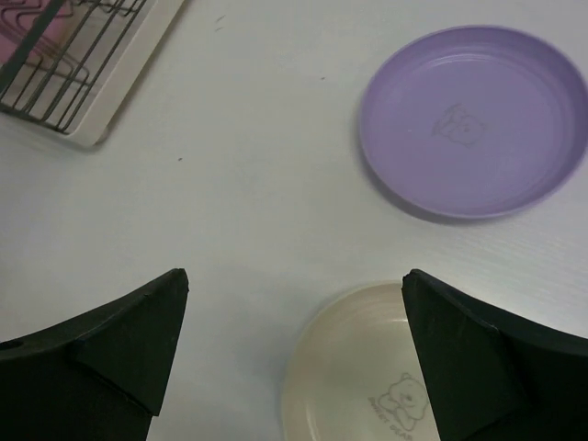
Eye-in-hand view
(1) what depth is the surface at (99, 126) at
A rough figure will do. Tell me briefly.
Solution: About 17in from the camera.
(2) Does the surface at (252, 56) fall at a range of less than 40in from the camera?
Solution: Yep
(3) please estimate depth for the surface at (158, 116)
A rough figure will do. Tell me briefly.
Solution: Looks like 18in.
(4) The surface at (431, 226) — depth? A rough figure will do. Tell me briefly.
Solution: Maybe 13in.
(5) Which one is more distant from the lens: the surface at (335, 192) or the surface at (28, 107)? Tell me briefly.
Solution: Farther: the surface at (28, 107)
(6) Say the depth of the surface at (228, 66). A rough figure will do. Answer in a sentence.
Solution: I'd say 18in.
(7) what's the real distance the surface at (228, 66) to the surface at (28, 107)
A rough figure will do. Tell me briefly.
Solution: Roughly 11in.
